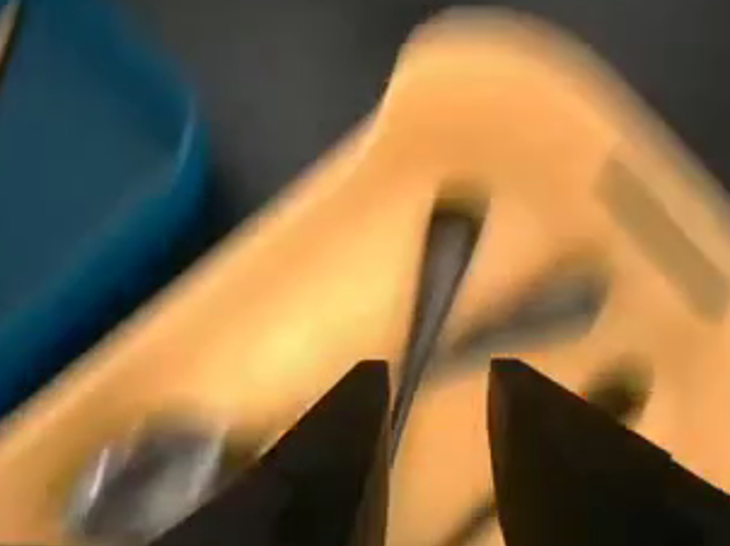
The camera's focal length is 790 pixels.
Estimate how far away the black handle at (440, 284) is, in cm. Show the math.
Actual size ≈ 7.1 cm
Edge pixels: (405, 426), (462, 198)
Size in pixels = sqrt((462 - 405)^2 + (426 - 198)^2) = 235 px
Distance = focal length * actual size / size in pixels = 790 * 7.1 / 235 = 23.9 cm
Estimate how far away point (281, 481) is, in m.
0.069
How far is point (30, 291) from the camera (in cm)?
24.9
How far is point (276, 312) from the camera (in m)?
0.240
